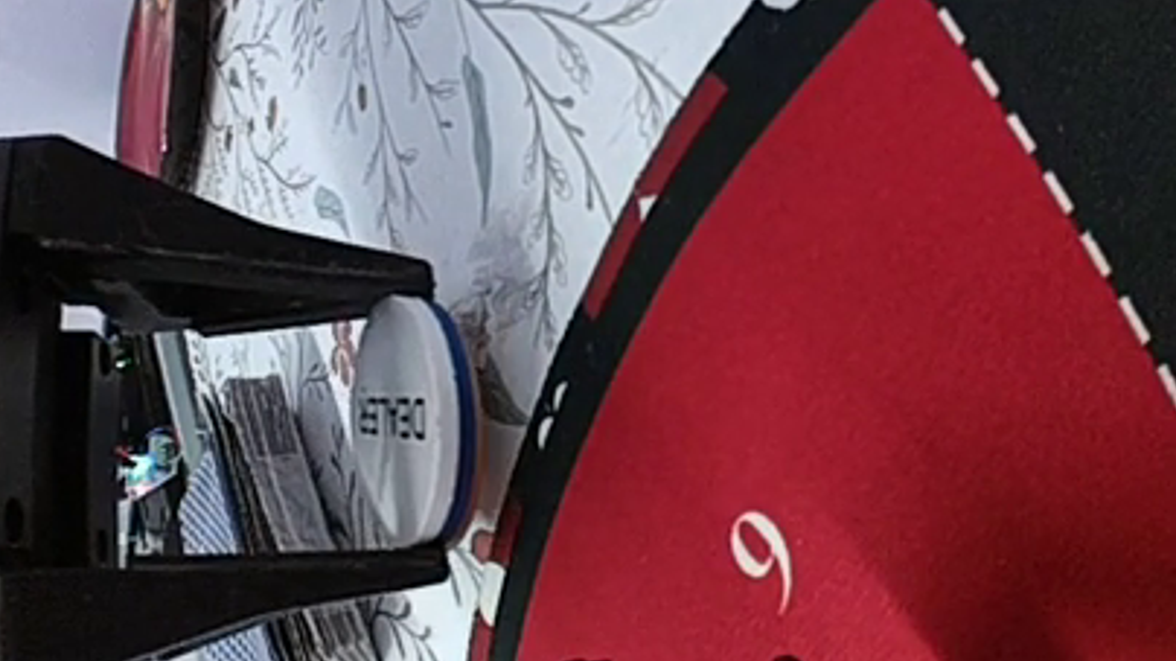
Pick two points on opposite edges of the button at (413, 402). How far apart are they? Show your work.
True size ≈ 4.4 cm
Opposite edges: (413, 298), (413, 543)
Apparent size = 543 - 298 = 245 px
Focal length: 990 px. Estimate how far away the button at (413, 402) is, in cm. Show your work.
Distance = focal length × true size / apparent size = 990 × 4.4 / 245 = 17.8 cm
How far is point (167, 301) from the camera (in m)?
0.182
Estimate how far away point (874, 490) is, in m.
0.110
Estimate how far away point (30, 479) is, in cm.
14.3
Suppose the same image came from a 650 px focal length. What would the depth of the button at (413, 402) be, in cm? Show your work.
Distance = focal length × true size / apparent size = 650 × 4.4 / 245 = 11.7 cm
